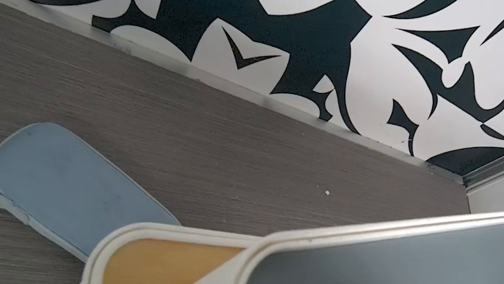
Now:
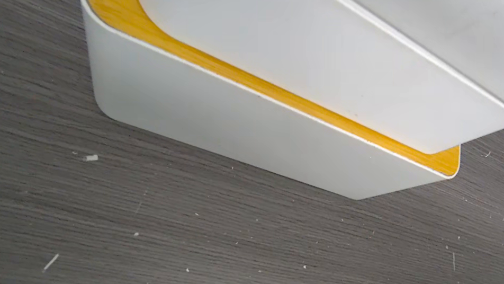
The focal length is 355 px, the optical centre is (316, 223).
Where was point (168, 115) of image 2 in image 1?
out of view
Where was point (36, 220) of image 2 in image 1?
out of view
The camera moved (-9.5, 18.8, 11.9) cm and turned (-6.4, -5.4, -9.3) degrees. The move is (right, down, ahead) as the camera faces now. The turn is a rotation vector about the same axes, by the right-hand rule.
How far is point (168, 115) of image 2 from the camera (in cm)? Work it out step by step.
Same point in image 1: out of view, so can't triangulate
Depth: about 19.5 cm
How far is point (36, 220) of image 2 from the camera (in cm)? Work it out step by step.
Same point in image 1: out of view, so can't triangulate
Depth: about 18.6 cm
